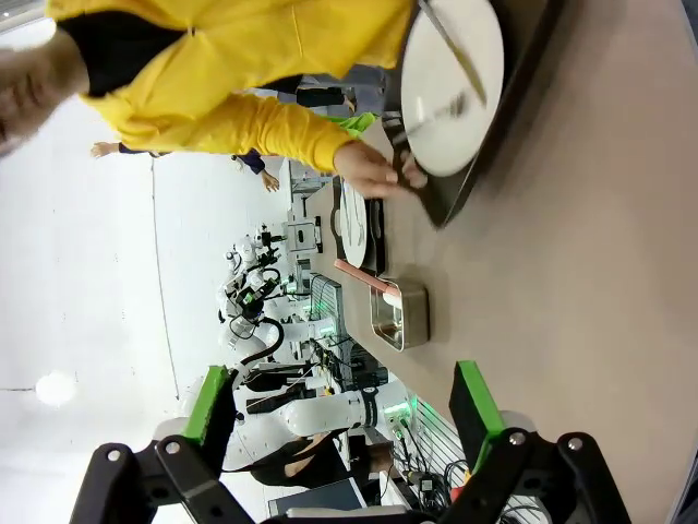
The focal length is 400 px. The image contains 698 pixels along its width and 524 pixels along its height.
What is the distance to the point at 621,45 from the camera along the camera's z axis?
25.0 cm

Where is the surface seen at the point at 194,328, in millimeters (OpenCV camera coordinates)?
(-1805, 688, 4319)

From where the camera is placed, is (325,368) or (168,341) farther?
(168,341)

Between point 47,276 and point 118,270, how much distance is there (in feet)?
3.258

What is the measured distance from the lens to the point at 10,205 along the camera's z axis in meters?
3.596

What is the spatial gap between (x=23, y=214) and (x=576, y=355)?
545.9 cm

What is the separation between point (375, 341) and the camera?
39.71 inches

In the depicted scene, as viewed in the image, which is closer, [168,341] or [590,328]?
[590,328]

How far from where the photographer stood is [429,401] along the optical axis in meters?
0.723

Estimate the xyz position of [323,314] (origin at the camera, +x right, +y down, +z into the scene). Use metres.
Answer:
(-0.183, 0.311, 2.648)

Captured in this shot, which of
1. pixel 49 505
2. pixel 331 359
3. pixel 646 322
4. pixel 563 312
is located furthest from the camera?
pixel 49 505

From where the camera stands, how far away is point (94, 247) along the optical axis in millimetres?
3977

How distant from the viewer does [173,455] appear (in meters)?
0.089

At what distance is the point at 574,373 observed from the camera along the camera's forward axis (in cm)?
36.0

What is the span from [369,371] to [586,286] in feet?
6.970

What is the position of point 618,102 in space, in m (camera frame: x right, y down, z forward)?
(0.236, -0.146, 0.270)

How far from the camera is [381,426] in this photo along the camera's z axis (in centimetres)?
115.4

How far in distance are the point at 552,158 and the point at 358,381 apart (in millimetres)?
2062

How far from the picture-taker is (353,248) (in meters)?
1.104

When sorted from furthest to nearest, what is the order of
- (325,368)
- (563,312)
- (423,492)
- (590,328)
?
(325,368) > (423,492) > (563,312) > (590,328)

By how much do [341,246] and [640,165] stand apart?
1.049 m

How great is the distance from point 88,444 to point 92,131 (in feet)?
12.874

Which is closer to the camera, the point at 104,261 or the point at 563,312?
the point at 563,312
